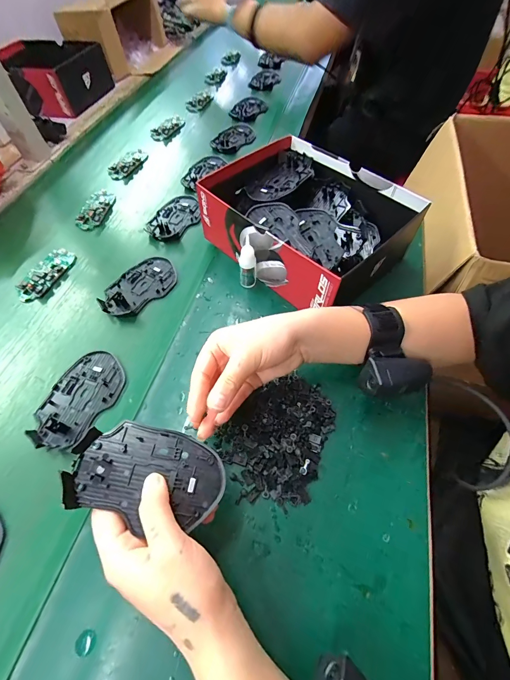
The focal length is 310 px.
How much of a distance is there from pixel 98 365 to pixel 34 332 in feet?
0.37

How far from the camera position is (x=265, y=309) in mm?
413

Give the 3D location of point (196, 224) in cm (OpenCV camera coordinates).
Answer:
(-9.5, -18.8, 50.5)

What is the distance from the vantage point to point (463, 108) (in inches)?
37.38

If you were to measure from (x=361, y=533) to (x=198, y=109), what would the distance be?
88.0 cm

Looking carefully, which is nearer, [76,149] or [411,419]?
[411,419]

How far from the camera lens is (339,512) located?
0.938ft

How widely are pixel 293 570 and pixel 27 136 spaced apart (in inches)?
31.31

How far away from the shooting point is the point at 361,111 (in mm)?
960

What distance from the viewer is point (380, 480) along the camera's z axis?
11.84 inches

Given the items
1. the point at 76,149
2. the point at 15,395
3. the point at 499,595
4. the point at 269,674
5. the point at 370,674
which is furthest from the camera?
the point at 76,149

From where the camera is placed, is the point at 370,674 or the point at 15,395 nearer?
the point at 370,674

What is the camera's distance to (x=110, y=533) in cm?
21.9

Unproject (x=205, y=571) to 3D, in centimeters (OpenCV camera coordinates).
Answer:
(-3.2, 15.1, 20.3)

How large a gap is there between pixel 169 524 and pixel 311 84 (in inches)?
38.69

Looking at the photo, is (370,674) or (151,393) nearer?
(370,674)

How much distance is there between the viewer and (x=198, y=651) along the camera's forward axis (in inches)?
7.48

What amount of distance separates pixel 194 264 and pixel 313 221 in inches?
7.05

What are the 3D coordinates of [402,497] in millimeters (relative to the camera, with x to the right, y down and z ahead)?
(139, 148, 293)

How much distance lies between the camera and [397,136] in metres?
0.97

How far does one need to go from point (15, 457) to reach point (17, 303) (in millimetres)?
226

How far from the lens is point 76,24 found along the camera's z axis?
0.76 m

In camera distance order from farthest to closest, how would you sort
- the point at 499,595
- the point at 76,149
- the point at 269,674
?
the point at 76,149, the point at 499,595, the point at 269,674
